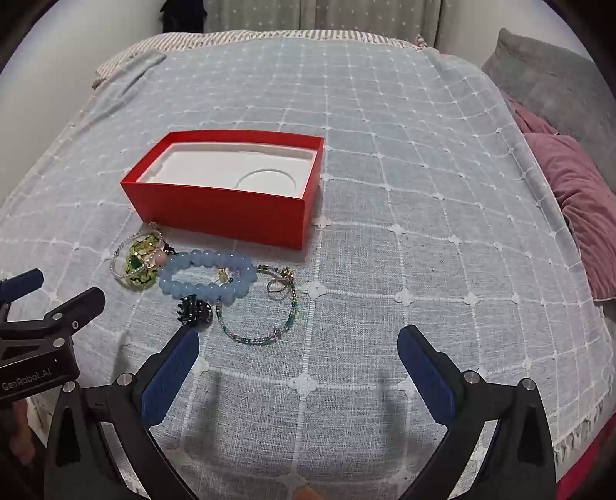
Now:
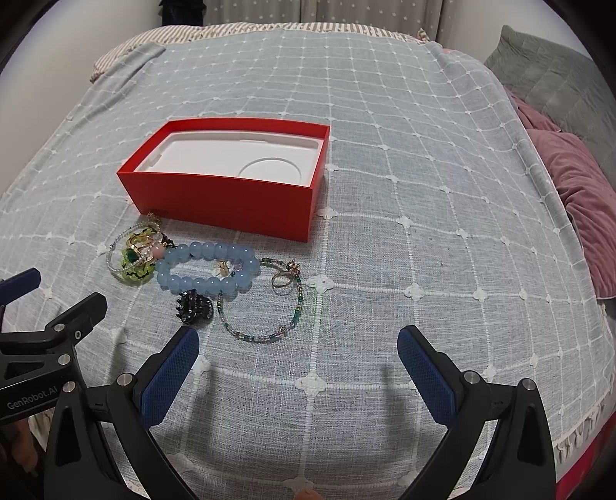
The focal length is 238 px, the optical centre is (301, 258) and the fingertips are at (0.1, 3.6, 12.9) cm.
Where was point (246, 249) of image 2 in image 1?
[243, 256]
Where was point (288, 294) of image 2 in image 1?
[283, 299]
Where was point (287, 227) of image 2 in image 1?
[282, 236]
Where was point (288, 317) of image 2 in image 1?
[282, 321]
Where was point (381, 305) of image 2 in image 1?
[372, 310]
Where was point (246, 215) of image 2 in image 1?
[243, 225]
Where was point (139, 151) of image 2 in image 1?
[142, 161]
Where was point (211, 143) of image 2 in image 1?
[211, 154]
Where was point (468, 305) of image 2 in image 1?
[458, 310]
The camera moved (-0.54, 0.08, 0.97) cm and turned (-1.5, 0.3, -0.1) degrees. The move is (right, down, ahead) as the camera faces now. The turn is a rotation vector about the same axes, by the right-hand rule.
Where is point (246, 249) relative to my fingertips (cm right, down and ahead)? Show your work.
Match in image 1: (243, 256)
Lens distortion: small
Corrected for the turn = (243, 256) rotated by (1.5, -0.3, 0.1) degrees = (242, 250)
Shift in x = 242 - 246 = -4 px, too small to triangulate
Depth by eye ~ 18.0 cm
Right of the camera ~ -4.3 cm
Down from the camera ~ -0.8 cm
From the fingertips = (right, down, depth) - fingertips = (-4.3, -0.8, 18.0) - (0.1, 3.6, 12.9) = (-4.4, -4.4, 5.1) cm
Between the fingers? no
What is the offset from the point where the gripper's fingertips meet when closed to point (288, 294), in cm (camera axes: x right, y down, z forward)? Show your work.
Match in image 1: (283, 299)
Lens distortion: small
Corrected for the turn = (283, 299) rotated by (1.5, -0.3, 0.1) degrees = (282, 293)
Shift in x = 282 - 288 = -6 px, too small to triangulate
Depth by eye ~ 16.4 cm
Right of the camera = (x - centre x) * depth / focal length = (288 - 301) * 16.4 / 238 = -0.9 cm
Down from the camera = (y - centre y) * depth / focal length = (294 - 258) * 16.4 / 238 = 2.5 cm
From the fingertips = (right, down, depth) - fingertips = (-0.9, 2.5, 16.4) - (0.1, 3.6, 12.9) = (-1.0, -1.1, 3.5) cm
Between the fingers? no
